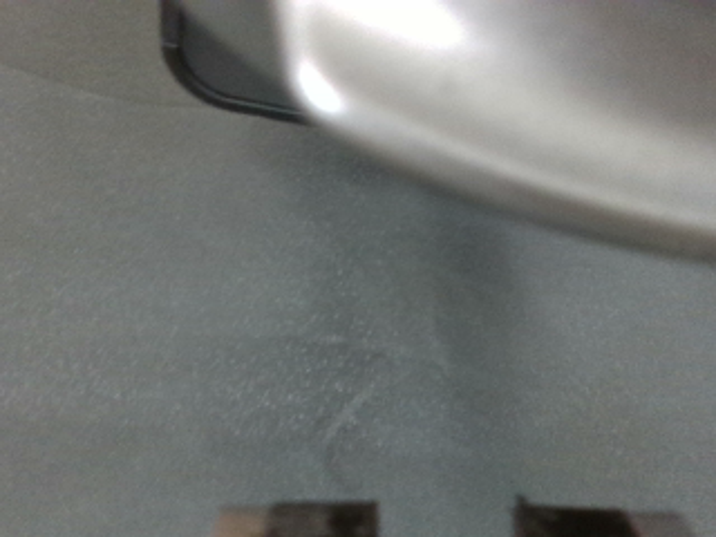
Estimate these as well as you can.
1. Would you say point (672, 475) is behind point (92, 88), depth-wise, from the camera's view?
no
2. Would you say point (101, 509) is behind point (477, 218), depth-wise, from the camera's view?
no
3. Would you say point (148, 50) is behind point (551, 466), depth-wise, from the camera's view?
yes
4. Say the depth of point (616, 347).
0.308 meters
